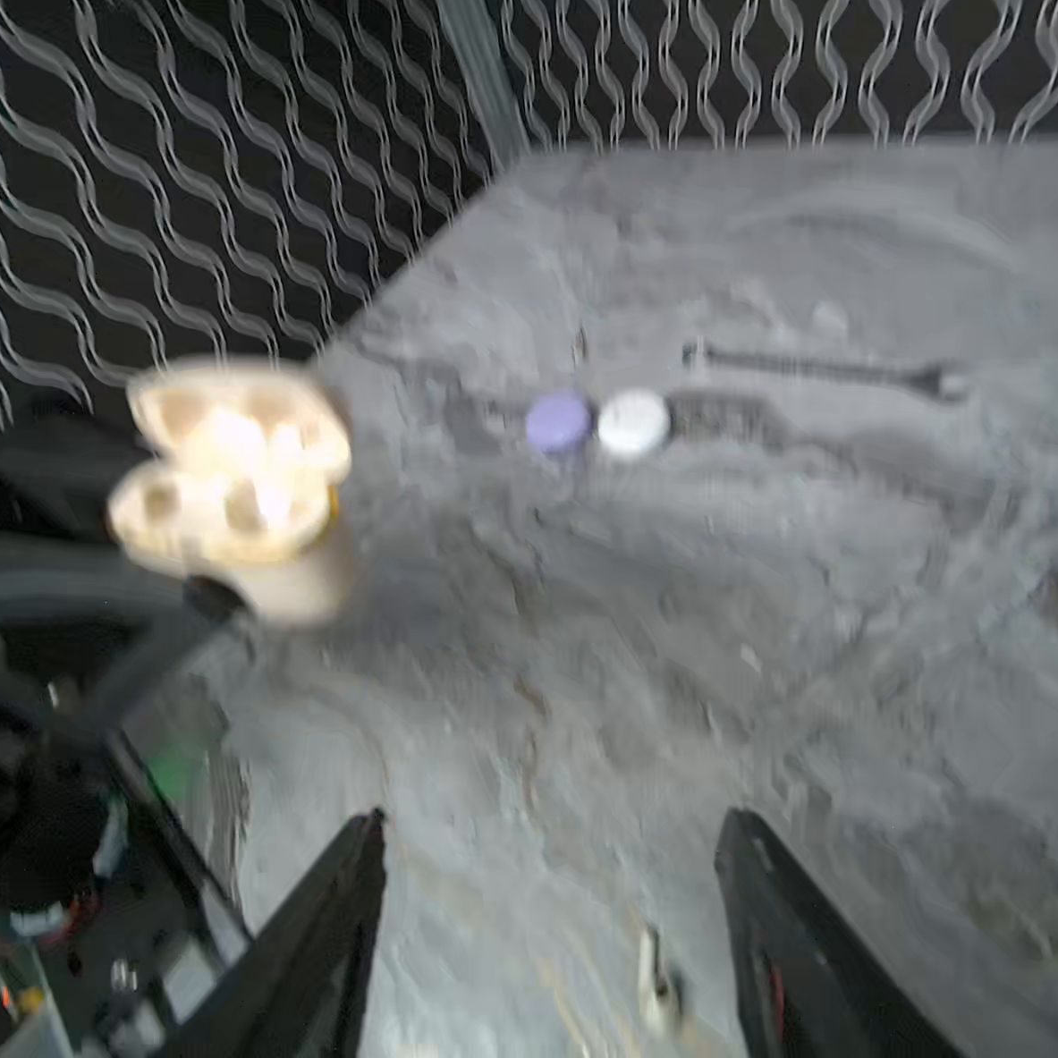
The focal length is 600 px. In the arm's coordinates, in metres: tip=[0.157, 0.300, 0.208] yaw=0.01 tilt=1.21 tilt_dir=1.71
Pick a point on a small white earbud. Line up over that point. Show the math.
Small white earbud: pixel (652, 978)
Spot straight below the gripper: (709, 976)
Gap right in the picture ≈ -0.022 m
Gap up in the picture ≈ 0.000 m
Picture right, in the arm's axes = (cos(yaw), sin(yaw)) = (cos(0.01), sin(0.01)) = (1.000, 0.010)
Picture up, in the arm's axes = (-sin(yaw), cos(yaw)) = (-0.010, 1.000)
Move = gap right · picture right + gap up · picture up = -0.022 · (1.000, 0.010) + 0.000 · (-0.010, 1.000) = (-0.022, 0.000) m
New position = tip + move = (0.157, 0.300) + (-0.022, 0.000) = (0.135, 0.300) m
Distance to move = √((-0.022)² + 0.000²) = 0.022 m
Lined up before the move (within 0.02 m)? 0.022 ≥ 0.02, so no
